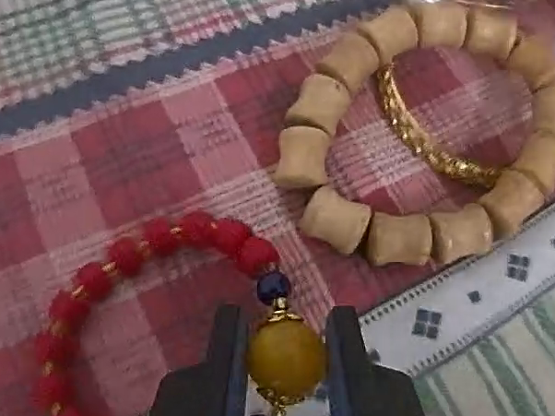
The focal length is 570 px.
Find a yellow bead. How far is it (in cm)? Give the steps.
Location: (284, 357)
Edges: (286, 317), (286, 397)
Size in pixels = 397 - 317 = 80 px
Actual size: about 1.7 cm
Distance = focal length * actual size / size in pixels = 570 * 1.7 / 80 = 12.1 cm
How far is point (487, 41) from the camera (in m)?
0.166
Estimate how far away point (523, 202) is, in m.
0.146
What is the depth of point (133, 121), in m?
0.158
